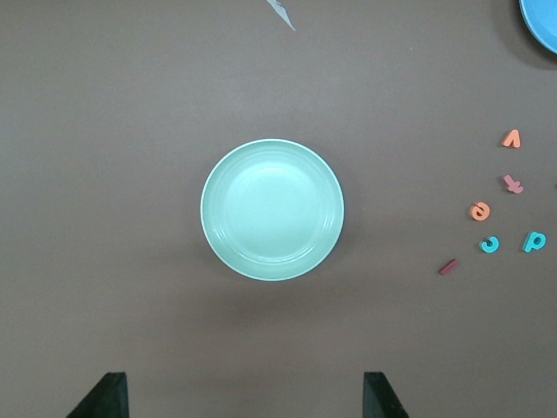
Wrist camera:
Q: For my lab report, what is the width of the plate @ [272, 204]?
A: 19.6 centimetres
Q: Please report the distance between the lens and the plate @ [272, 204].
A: 56.8 centimetres
